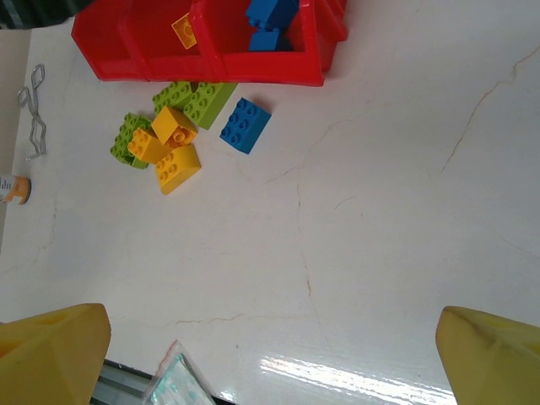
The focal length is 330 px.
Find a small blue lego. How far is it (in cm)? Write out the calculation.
Position in the image: (265, 41)
Edges: (251, 40), (288, 40)
Size in pixels = 288 − 251 = 37 px
Actual size ≈ 3.5 cm
Distance = focal length × actual size ÷ size in pixels = 330 × 3.5 ÷ 37 = 31.2 cm
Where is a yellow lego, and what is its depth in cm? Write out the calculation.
Position in the image: (180, 164)
Edges: (158, 181), (196, 152)
Size in pixels = √((196 − 158)² + (181 − 152)²) = 48 px
Actual size ≈ 5.6 cm
Distance = focal length × actual size ÷ size in pixels = 330 × 5.6 ÷ 48 = 38.5 cm
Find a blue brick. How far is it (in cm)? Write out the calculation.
Position in the image: (245, 126)
Edges: (233, 147), (256, 106)
Size in pixels = √((256 − 233)² + (147 − 106)²) = 47 px
Actual size ≈ 4.7 cm
Distance = focal length × actual size ÷ size in pixels = 330 × 4.7 ÷ 47 = 33.0 cm
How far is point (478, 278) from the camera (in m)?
0.23
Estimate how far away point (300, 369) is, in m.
0.29
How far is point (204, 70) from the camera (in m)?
0.35
